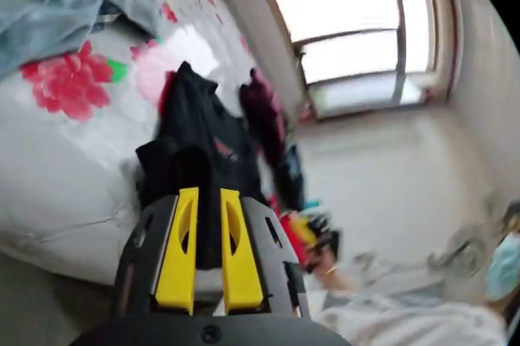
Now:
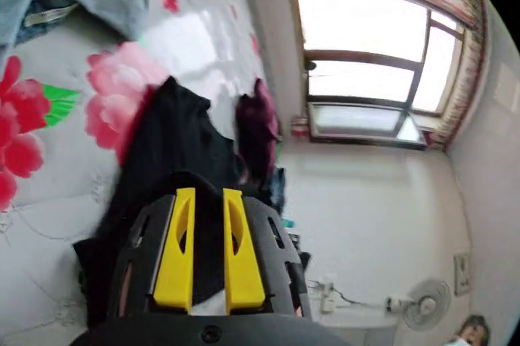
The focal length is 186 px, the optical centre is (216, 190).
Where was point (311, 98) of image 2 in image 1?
[309, 85]
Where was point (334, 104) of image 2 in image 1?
[332, 84]
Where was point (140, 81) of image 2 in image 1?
[165, 66]
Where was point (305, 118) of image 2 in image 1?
[307, 103]
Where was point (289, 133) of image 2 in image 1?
[296, 121]
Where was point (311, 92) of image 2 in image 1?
[308, 81]
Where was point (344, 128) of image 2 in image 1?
[346, 105]
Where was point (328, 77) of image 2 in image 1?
[319, 60]
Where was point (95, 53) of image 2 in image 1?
[133, 45]
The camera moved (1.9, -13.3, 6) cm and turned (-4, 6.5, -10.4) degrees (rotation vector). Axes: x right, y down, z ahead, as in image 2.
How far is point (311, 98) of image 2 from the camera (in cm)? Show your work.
Match in image 1: (309, 85)
Lens distortion: too large to triangulate
Estimated depth ≈ 185.4 cm
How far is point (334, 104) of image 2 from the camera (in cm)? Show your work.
Match in image 1: (332, 84)
Lens distortion: too large to triangulate
Estimated depth ≈ 175.6 cm
